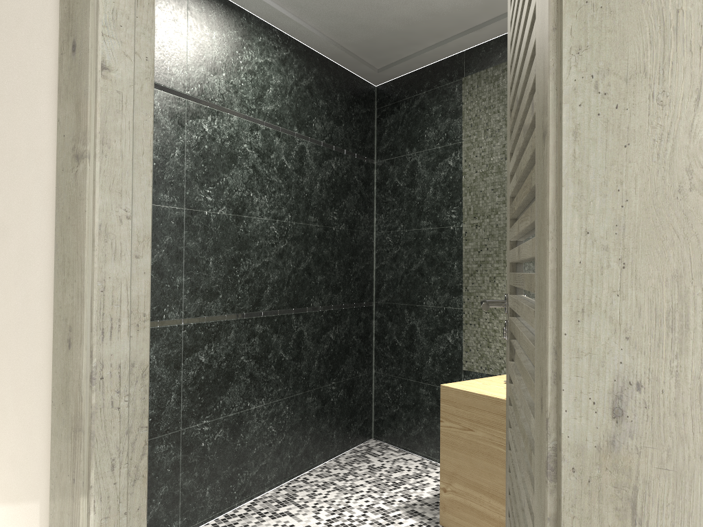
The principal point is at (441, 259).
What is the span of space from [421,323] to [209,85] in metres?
2.09

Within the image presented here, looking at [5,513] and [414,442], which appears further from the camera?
[414,442]

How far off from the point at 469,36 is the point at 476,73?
0.79 ft

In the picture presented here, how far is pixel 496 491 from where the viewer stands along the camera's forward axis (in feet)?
9.26

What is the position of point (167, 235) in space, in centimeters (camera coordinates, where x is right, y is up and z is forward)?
(-132, 11, 289)

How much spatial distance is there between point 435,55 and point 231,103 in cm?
147

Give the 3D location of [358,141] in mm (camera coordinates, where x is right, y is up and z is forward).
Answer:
(-626, 895, 4547)

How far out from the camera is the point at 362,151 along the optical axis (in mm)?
4604

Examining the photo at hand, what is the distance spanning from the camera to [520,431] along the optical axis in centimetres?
136

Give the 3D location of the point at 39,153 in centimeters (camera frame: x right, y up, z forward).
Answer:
(-104, 27, 155)

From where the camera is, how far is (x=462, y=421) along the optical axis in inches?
118

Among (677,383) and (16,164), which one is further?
(16,164)

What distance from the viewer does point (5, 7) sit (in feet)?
5.50

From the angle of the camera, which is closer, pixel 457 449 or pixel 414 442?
pixel 457 449

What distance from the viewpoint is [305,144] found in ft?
12.9

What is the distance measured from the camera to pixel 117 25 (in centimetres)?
143

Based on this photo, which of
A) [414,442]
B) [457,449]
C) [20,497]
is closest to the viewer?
[20,497]

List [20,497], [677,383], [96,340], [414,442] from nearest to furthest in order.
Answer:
[677,383]
[96,340]
[20,497]
[414,442]

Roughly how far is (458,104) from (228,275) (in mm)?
1867

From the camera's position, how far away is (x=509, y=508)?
5.63 feet

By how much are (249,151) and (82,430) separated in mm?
2305

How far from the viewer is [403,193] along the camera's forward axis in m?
4.49

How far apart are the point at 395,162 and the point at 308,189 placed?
2.81ft
